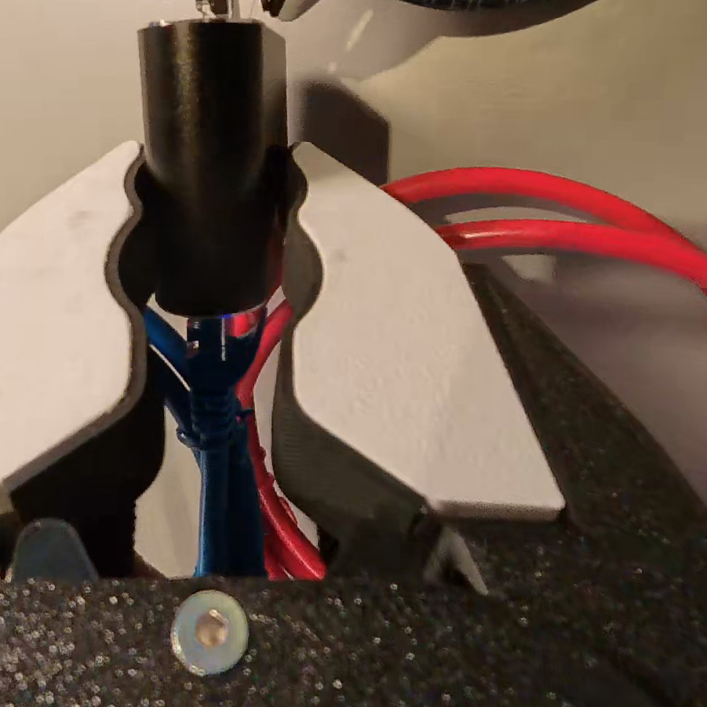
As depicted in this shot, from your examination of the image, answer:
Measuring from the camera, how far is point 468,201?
0.17 meters

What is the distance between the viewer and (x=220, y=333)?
0.12m

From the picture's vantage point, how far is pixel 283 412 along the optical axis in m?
0.08

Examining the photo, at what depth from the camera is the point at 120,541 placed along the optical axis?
0.489 ft

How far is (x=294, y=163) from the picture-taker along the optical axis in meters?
0.11

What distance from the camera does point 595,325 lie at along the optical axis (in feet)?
0.57

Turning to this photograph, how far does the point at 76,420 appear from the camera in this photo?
0.227ft

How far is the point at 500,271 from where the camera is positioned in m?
0.18

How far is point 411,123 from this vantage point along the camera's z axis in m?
0.17
